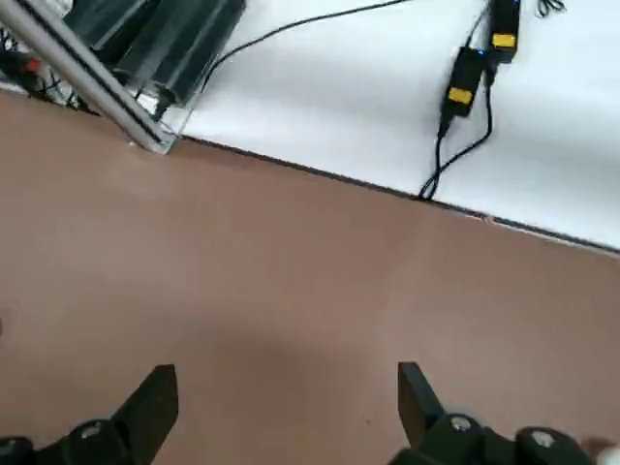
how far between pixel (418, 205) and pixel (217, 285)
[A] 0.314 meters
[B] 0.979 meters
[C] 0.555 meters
A
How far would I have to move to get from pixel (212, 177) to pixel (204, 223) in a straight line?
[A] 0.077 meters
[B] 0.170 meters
A
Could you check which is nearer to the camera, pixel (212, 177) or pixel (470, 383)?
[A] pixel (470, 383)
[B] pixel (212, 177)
A
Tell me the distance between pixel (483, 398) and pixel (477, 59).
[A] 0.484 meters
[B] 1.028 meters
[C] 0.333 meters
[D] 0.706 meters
A
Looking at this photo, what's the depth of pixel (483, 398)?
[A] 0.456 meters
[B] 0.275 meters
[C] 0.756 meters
A
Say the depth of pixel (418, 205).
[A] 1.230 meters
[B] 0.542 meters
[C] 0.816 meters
B
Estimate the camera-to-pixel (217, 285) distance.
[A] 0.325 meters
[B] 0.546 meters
B
